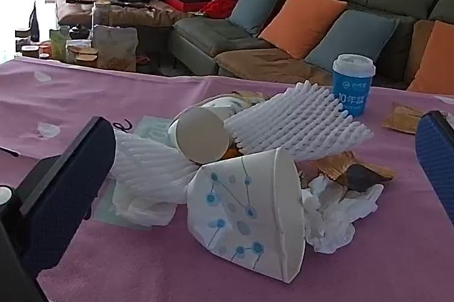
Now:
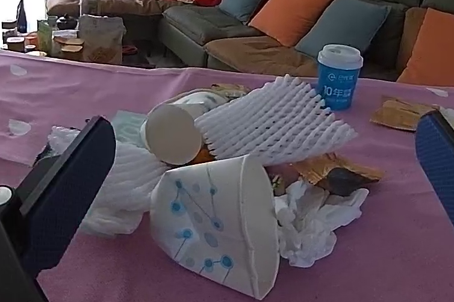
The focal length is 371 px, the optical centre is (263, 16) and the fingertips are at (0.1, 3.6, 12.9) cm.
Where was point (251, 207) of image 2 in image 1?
[283, 195]
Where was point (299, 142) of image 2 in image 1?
[320, 141]
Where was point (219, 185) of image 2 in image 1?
[253, 176]
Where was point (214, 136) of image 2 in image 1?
[242, 136]
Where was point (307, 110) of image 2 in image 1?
[326, 113]
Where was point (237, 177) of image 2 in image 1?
[271, 167]
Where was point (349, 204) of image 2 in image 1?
[366, 198]
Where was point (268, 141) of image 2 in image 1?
[291, 140]
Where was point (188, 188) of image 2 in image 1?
[224, 180]
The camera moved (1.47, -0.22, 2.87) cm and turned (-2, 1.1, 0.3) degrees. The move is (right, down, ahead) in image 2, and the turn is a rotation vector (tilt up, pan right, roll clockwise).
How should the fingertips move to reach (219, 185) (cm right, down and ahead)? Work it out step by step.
Same point in image 1: (253, 176)
Lens distortion: too large to triangulate
Estimated depth ≈ 19.1 cm
Right of the camera ≈ -2.5 cm
Down from the camera ≈ 9.4 cm
Offset = (right, down, depth) − fingertips = (-2.5, 9.4, 19.1) − (0.1, 3.6, 12.9) = (-2.6, 5.8, 6.2) cm
Between the fingers? no
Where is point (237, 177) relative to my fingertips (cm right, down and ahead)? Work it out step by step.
Same point in image 1: (271, 167)
Lens distortion: large, but it mostly cancels out here
Without the rotation = (271, 167) rotated by (2, -1.1, -0.3) degrees = (265, 152)
Parallax in x = 265 − 237 = 28 px
Pixels from centre = 265 − 263 = 2 px
Depth = (focal length × move right − pixels from centre × move ahead) ÷ parallax = (371 × 1.47 − 2 × 2.87) ÷ 28 = (545.37 − 5.74) ÷ 28 = 539.63 ÷ 28 = 19.3 cm
Right of the camera ≈ -1.5 cm
Down from the camera ≈ 8.9 cm
Offset = (right, down, depth) − fingertips = (-1.5, 8.9, 19.3) − (0.1, 3.6, 12.9) = (-1.6, 5.3, 6.4) cm
Between the fingers? no
